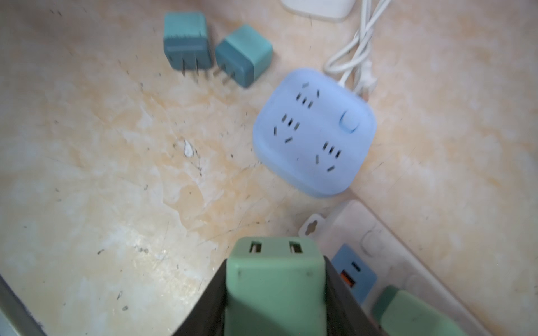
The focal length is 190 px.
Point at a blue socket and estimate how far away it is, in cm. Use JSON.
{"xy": [314, 131], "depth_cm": 16.5}
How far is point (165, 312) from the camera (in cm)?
14.5
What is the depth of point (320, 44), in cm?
22.9
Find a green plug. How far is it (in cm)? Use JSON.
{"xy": [273, 262], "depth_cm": 7.4}
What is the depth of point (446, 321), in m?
0.095
